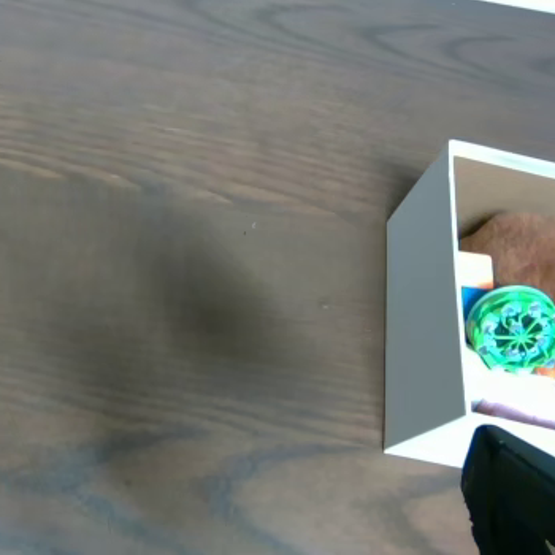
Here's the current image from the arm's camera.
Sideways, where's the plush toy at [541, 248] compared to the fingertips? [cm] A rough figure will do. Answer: 21 centimetres right
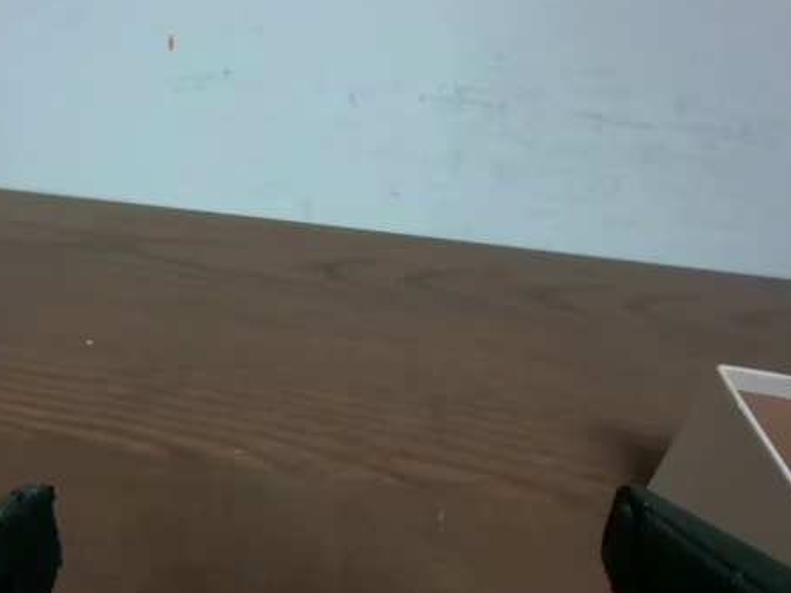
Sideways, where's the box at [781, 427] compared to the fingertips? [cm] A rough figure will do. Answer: 22 centimetres right
